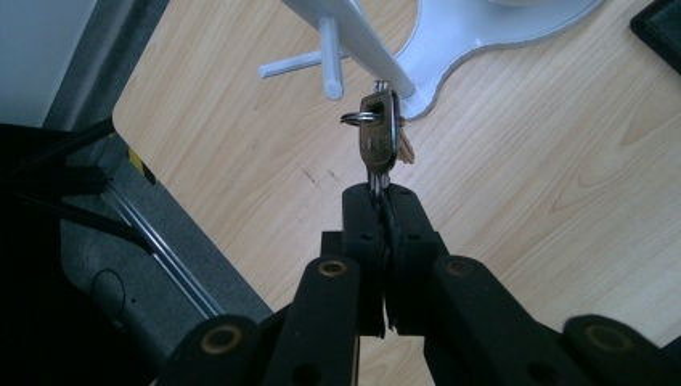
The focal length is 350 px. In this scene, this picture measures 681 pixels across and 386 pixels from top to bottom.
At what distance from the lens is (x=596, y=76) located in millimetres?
273

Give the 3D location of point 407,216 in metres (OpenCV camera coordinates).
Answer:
(0.016, 0.006, 0.086)

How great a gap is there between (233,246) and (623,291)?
379 millimetres

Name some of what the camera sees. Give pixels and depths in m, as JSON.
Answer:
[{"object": "white pegs", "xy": [331, 68], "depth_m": 0.114}]

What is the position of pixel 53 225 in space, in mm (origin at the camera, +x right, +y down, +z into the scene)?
(-1179, 134, 1419)

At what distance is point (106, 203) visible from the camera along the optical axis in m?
1.331

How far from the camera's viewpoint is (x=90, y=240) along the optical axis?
138.7 cm

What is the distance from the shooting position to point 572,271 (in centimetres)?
28.9

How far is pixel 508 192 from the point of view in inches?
11.90

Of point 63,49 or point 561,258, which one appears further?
point 63,49

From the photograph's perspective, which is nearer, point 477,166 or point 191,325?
point 477,166

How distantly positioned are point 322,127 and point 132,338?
1396 mm

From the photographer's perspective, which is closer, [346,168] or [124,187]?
[346,168]

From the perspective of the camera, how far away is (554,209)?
0.953 feet

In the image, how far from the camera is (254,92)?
0.387m

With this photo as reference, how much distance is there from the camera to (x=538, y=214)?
11.62 inches

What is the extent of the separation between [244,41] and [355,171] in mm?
194

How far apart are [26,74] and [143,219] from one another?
670mm
